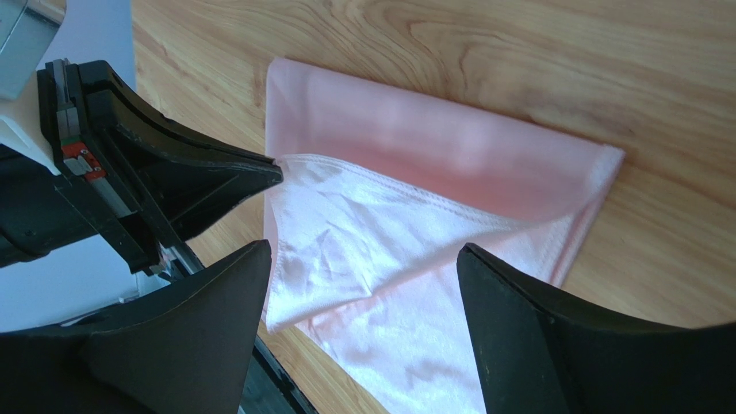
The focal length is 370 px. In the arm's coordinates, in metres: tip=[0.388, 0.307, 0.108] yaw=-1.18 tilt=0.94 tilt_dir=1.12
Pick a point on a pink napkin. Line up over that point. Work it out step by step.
Pink napkin: pixel (422, 174)
Spot straight below the gripper: (458, 211)
Error right in the picture ≈ -0.032 m
Error up in the picture ≈ 0.016 m
Picture right, in the arm's axes = (cos(yaw), sin(yaw)) = (cos(-1.18), sin(-1.18)) = (0.381, -0.925)
Picture up, in the arm's axes = (-sin(yaw), cos(yaw)) = (0.925, 0.381)
Move = error right × picture right + error up × picture up = -0.032 × (0.381, -0.925) + 0.016 × (0.925, 0.381) = (0.003, 0.036) m
Goal = tip + move = (0.388, 0.307) + (0.003, 0.036) = (0.391, 0.343) m
Distance to move = √(0.003² + 0.036²) = 0.036 m
Lined up already (within 0.02 m)? 0.036 ≥ 0.02, so no
